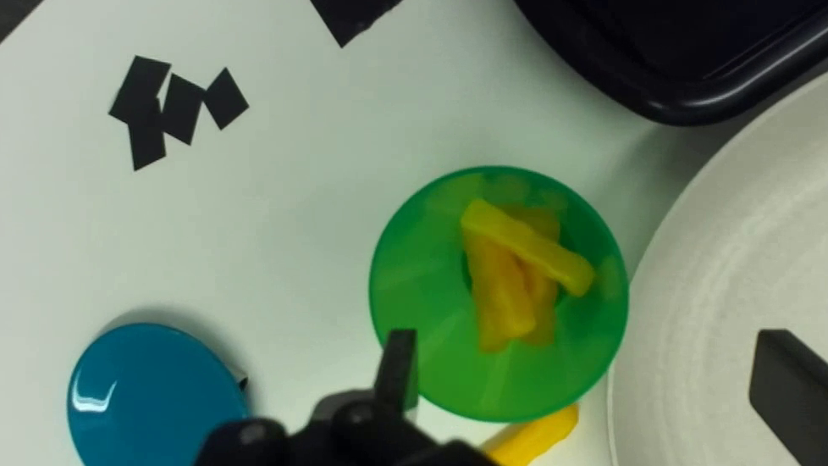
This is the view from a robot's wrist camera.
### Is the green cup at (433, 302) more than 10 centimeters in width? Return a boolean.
false

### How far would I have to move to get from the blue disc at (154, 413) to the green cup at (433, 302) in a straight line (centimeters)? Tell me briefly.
Somewhere around 16.4 centimeters.

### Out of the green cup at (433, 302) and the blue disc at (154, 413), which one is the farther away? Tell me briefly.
I think the blue disc.

